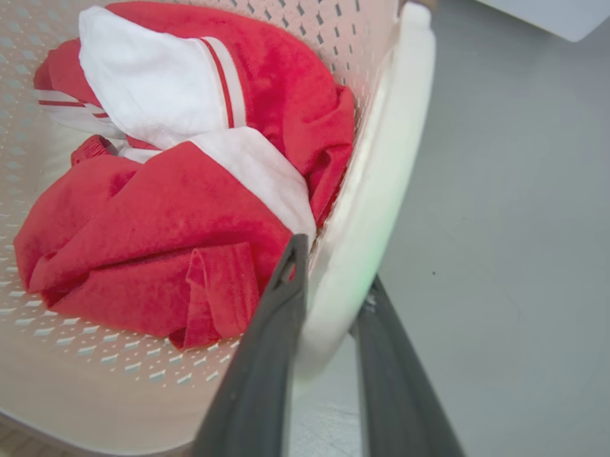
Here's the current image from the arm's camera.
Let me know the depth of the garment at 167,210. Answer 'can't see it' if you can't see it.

19.3 cm

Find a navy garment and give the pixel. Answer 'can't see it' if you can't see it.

can't see it

